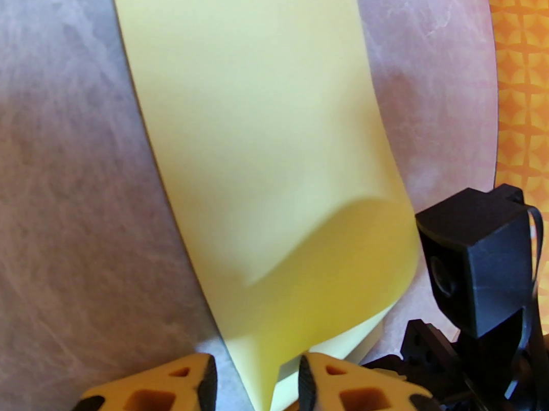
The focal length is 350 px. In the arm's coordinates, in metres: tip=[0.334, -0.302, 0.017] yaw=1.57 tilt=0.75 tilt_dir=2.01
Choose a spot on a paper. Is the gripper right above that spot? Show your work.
Paper: pixel (247, 56)
Spot straight below the gripper: (216, 341)
Gap right in the picture ≈ 0.010 m
Gap up in the picture ≈ 0.081 m
Picture right, in the arm's axes = (cos(yaw), sin(yaw)) = (cos(1.57), sin(1.57)) = (0.001, 1.000)
Picture up, in the arm's axes = (-sin(yaw), cos(yaw)) = (-1.000, 0.001)
Move = gap right · picture right + gap up · picture up = 0.010 · (0.001, 1.000) + 0.081 · (-1.000, 0.001) = (-0.081, 0.010) m
New position = tip + move = (0.334, -0.302) + (-0.081, 0.010) = (0.253, -0.292) m
Distance to move = √((-0.081)² + 0.010²) = 0.082 m
Lined up (within 0.02 m)? 0.082 ≥ 0.02, so no
